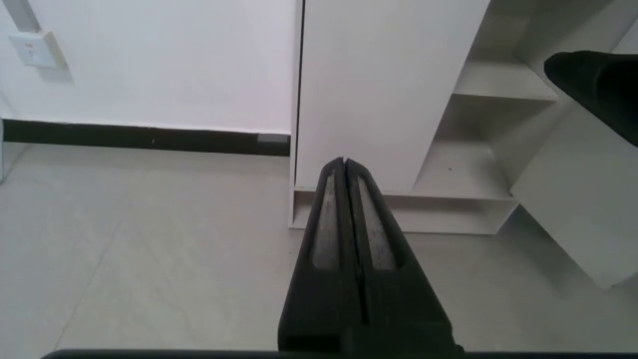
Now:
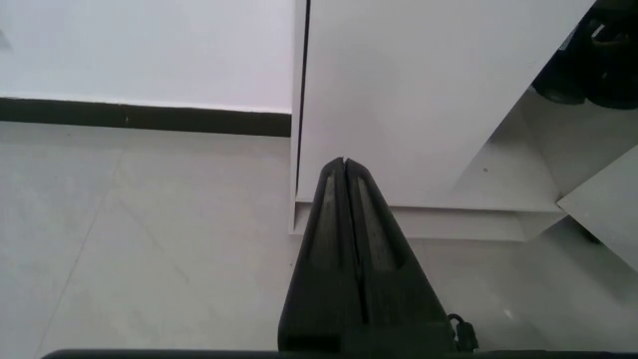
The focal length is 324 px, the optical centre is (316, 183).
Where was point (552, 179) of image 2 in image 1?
[503, 175]
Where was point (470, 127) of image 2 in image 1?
[421, 119]
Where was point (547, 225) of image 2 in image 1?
[506, 217]
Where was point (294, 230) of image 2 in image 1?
[293, 224]
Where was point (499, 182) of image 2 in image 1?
[460, 177]
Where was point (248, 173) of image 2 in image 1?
[254, 182]
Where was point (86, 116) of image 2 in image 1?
[120, 138]
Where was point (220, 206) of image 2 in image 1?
[230, 208]
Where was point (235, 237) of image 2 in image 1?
[243, 231]
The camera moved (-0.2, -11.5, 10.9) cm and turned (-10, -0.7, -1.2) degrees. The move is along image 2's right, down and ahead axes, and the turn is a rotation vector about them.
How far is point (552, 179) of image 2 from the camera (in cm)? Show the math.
In image 1: (503, 175)
Lens distortion: small
Corrected for the turn = (503, 175) rotated by (10, 0.7, 1.2) degrees = (513, 121)
Shift in y = 121 - 179 = -58 px
Pixels from centre = 121 - 183 = -62 px
Depth = (focal length * move down - pixels from centre * move ahead) / shift = (324 * (-11.5) - (-62) * 10.9) / (-58) = (-3726 - (-675.8)) / (-58) = -3050.2 / (-58) = 52.6 cm
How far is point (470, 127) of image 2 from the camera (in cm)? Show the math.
In image 1: (421, 119)
Lens distortion: small
Corrected for the turn = (421, 119) rotated by (10, 0.7, 1.2) degrees = (433, 60)
Shift in y = 60 - 127 = -67 px
Pixels from centre = 60 - 183 = -123 px
Depth = (focal length * move down - pixels from centre * move ahead) / shift = (324 * (-11.5) - (-123) * 10.9) / (-67) = (-3726 - (-1340.7)) / (-67) = -2385.3 / (-67) = 35.6 cm
